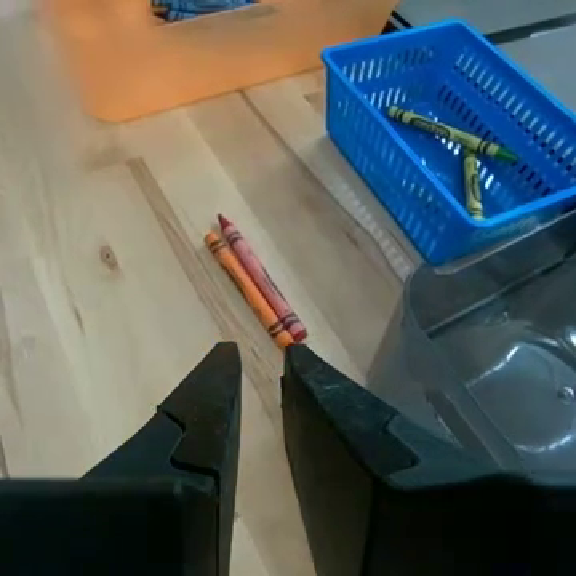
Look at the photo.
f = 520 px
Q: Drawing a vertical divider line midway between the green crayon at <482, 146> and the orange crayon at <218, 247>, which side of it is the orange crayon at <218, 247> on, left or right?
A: left
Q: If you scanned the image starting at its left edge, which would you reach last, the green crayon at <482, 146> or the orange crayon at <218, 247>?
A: the green crayon
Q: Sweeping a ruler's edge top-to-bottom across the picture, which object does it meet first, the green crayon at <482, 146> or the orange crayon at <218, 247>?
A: the green crayon
